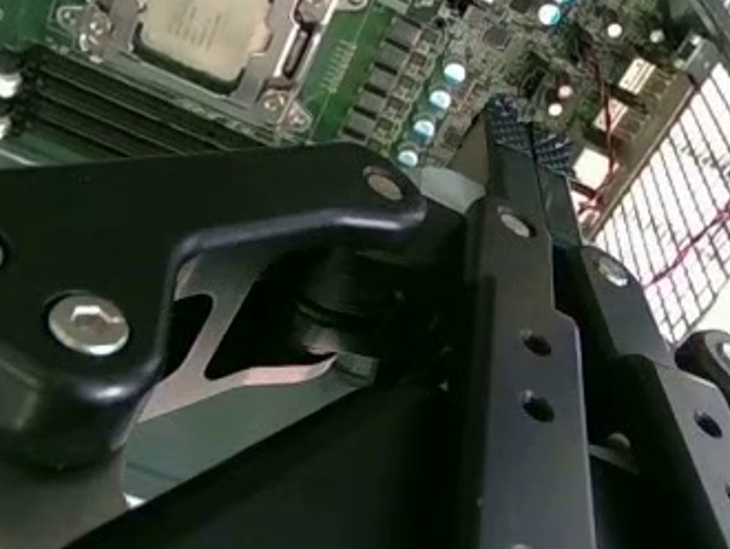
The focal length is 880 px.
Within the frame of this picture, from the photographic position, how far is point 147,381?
74 mm

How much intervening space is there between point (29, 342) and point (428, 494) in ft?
0.115

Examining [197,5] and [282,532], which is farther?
[197,5]

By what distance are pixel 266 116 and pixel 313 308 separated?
24.6 centimetres

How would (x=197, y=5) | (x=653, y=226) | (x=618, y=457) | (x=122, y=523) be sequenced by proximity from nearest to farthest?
(x=122, y=523), (x=618, y=457), (x=653, y=226), (x=197, y=5)

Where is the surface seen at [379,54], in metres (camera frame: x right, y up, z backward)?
(0.006, 0.082, -0.324)

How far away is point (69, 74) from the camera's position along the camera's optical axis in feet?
1.131

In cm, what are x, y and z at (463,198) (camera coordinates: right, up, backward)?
(1.5, 1.2, -13.1)

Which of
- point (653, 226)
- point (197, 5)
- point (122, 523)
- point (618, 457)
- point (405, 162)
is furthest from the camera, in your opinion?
point (405, 162)

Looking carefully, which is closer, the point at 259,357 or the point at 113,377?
the point at 113,377

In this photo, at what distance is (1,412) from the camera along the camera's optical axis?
2.79 inches

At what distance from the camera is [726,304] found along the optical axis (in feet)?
0.652

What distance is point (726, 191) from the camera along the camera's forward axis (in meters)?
0.236

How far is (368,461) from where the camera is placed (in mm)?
78

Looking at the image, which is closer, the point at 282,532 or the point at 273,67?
the point at 282,532

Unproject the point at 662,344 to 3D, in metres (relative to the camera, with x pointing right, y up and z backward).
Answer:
(0.038, -0.009, -0.111)

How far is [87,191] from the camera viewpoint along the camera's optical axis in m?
0.089

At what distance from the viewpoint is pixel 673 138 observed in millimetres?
288

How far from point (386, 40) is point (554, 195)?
7.84 inches

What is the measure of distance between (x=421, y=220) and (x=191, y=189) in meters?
0.030

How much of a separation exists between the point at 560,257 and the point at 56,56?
0.902 ft

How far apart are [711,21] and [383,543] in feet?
0.737

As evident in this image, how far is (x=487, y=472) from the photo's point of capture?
0.234 feet
